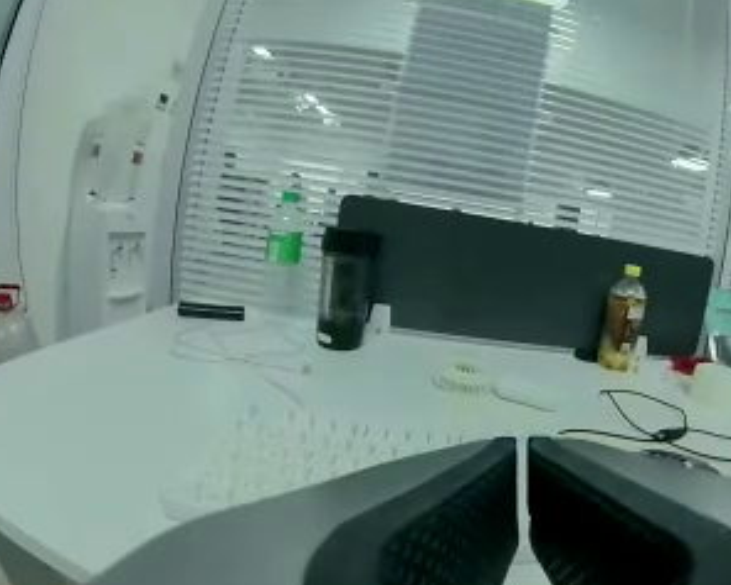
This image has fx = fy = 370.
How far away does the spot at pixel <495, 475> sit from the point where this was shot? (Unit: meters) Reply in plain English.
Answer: The depth of the spot at pixel <495, 475> is 0.087 m.
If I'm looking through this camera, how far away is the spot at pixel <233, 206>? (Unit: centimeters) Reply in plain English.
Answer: The spot at pixel <233, 206> appears at a camera distance of 83.0 cm.
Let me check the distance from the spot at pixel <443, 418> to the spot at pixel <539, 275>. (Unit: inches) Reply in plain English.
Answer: Going straight from the spot at pixel <443, 418> to the spot at pixel <539, 275> covers 14.5 in.
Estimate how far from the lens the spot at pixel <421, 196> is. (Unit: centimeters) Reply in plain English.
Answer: Measured from the camera, the spot at pixel <421, 196> is 74.5 cm away.
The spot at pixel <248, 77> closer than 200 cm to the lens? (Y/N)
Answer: Y
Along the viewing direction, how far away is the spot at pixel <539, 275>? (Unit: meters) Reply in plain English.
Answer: From where the picture was taken, the spot at pixel <539, 275> is about 0.649 m away.
